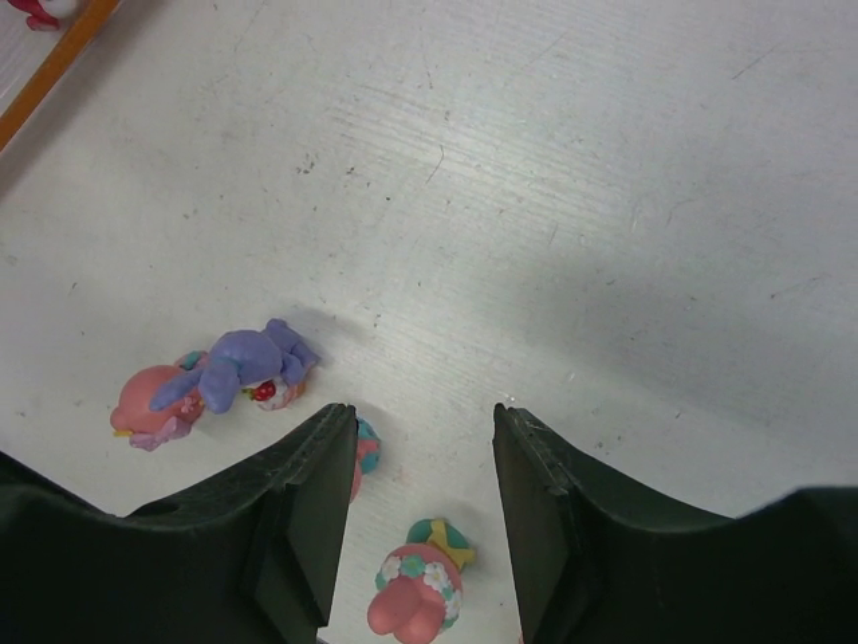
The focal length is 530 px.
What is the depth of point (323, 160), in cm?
28.4
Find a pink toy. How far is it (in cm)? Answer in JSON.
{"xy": [148, 428], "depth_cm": 27.2}
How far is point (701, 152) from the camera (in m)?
0.238
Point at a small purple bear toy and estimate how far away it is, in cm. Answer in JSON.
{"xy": [246, 358], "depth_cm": 25.3}
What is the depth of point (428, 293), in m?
0.279
